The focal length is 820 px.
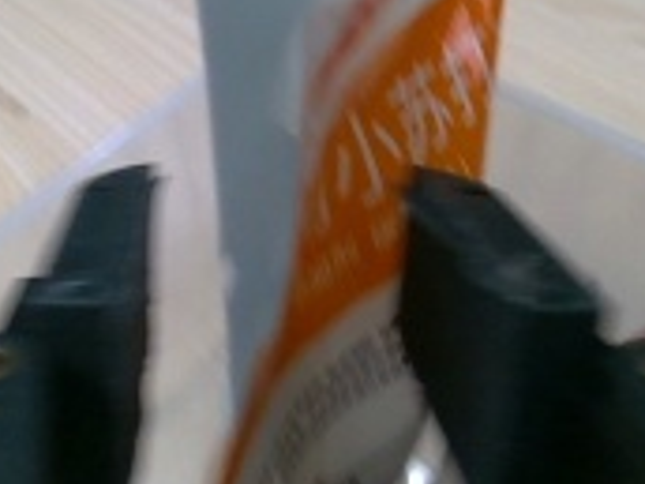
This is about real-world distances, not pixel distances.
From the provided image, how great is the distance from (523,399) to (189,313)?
182mm

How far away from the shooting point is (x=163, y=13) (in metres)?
0.35

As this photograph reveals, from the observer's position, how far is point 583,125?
0.18 m

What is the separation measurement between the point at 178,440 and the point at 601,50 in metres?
0.23

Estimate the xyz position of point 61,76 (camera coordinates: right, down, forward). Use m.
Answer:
(-0.109, -0.069, 0.326)

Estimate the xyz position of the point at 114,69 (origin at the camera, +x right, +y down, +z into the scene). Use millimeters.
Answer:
(-87, -72, 330)

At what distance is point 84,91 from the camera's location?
1.053 ft

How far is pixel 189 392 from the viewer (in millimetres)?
241

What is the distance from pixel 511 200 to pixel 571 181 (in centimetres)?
1.9

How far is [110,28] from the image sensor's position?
13.68 inches

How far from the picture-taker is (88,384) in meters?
0.07

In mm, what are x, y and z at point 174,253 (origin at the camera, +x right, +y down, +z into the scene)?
(-40, 3, 216)

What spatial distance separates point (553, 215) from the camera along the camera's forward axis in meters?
0.20

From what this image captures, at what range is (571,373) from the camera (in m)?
0.07

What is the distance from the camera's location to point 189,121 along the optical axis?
0.20 m
